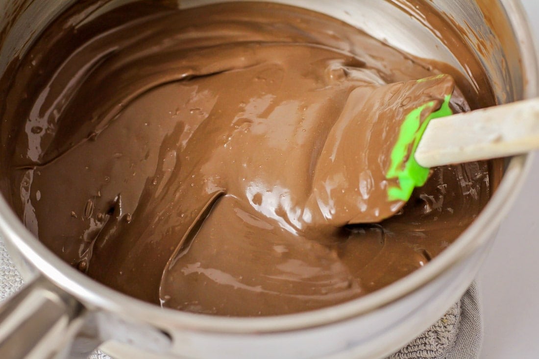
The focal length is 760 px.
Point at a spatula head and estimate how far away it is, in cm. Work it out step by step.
Location: (377, 149)
Endpoints: (330, 220), (440, 75)
Apparent size = sqrt((440 - 330)^2 + (220 - 75)^2) = 182 px
Physical size: about 6.5 cm
Depth = focal length * physical size / apparent size = 760 * 6.5 / 182 = 27.1 cm
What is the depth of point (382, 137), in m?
0.267
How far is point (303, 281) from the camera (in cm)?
27.3
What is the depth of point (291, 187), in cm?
28.9
